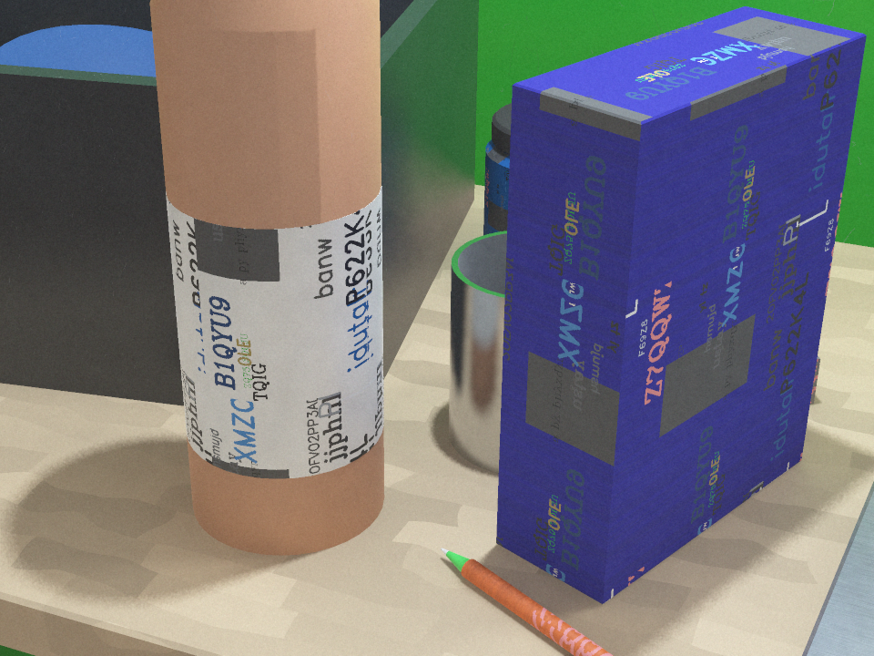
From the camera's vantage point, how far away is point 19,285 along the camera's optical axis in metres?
0.721

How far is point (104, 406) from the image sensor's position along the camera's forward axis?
0.732 meters

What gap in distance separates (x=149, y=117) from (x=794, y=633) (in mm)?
364

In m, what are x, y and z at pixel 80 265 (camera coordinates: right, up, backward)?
(-0.176, 0.031, -0.708)

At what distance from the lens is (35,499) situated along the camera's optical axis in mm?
659

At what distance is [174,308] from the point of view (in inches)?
27.85

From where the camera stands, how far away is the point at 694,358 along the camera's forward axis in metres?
0.581

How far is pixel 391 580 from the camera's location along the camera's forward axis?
0.609 metres

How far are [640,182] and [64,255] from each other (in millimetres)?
324

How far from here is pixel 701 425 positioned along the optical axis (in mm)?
605

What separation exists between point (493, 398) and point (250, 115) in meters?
0.199

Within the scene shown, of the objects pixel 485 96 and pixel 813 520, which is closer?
pixel 813 520

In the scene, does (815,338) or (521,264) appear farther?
(815,338)

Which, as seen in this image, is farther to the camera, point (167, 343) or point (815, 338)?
point (167, 343)

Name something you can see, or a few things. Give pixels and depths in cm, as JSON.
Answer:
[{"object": "box", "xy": [665, 285], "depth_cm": 54.5}]

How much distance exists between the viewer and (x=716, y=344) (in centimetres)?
59.1

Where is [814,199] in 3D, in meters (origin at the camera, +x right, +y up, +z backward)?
(0.161, 0.054, -0.610)

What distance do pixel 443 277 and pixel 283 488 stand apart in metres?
0.288
